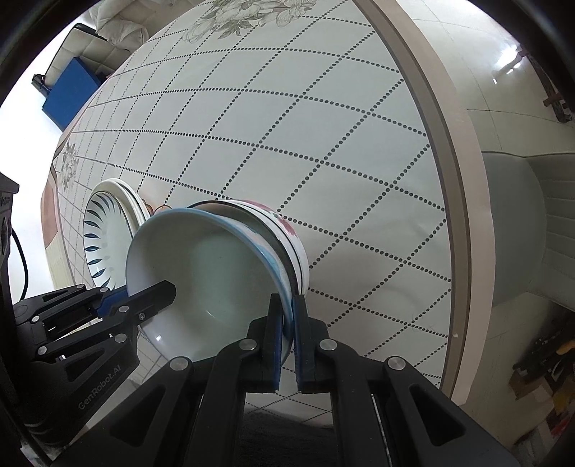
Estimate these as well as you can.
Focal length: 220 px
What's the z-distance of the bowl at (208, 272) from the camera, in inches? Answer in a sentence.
I'd say 6.5 inches.
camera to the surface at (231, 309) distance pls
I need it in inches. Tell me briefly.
About 6.6 inches from the camera.
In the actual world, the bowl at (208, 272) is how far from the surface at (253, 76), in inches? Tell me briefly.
About 7.6 inches, straight-line.
